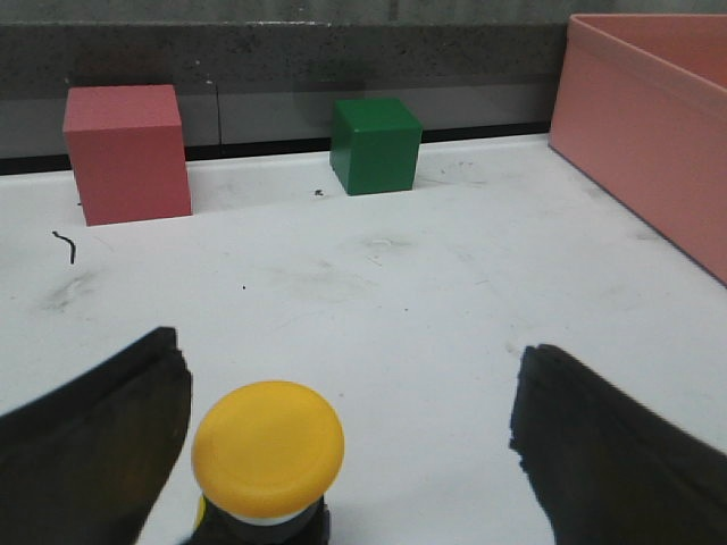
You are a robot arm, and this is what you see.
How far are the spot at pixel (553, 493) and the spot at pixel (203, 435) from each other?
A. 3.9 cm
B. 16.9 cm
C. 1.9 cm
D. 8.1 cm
D.
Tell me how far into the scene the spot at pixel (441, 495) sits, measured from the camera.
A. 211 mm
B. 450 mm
A.
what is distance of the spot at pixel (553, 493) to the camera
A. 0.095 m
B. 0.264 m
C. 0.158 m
A.
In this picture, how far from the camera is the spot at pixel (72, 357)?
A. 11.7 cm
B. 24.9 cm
B.
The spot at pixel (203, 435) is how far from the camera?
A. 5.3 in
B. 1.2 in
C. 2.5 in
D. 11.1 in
A.
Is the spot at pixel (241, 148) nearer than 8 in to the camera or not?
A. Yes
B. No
B.
